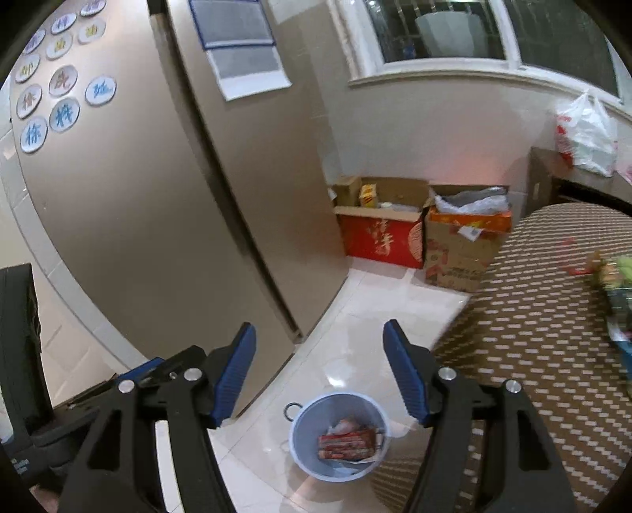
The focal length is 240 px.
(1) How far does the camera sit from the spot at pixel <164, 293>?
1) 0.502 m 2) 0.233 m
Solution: 1)
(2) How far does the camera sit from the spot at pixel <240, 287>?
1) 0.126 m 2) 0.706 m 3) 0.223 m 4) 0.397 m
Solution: 2)
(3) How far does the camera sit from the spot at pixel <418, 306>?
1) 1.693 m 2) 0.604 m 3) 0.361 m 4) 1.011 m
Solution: 4)
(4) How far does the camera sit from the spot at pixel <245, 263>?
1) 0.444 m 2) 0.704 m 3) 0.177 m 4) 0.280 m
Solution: 2)
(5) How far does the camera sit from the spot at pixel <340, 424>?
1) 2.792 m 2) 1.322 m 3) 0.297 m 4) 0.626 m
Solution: 4)
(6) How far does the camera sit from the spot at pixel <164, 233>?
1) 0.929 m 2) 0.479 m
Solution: 2)
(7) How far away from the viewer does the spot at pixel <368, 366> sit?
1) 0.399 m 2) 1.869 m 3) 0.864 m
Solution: 3)
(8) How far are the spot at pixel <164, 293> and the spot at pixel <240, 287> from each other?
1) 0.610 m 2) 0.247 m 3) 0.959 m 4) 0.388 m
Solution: 2)
